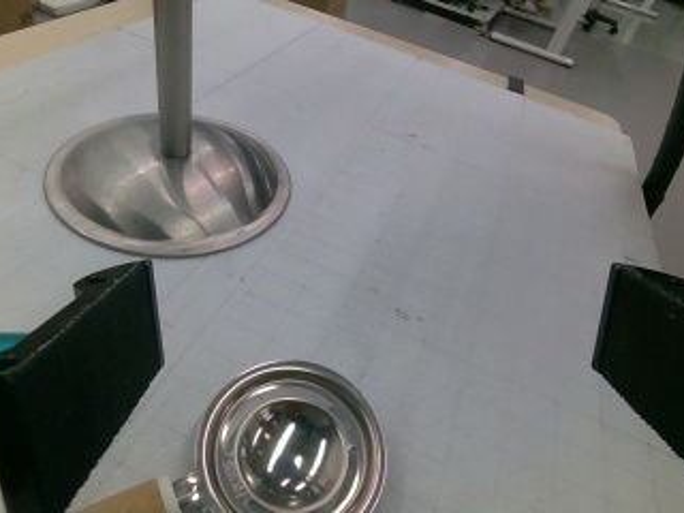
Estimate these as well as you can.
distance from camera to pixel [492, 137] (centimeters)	43.5
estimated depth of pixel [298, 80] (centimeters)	43.2
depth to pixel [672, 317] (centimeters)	7.0
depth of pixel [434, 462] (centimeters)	19.9
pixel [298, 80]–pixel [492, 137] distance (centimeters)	19.0
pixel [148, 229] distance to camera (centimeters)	25.5
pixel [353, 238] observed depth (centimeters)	29.3
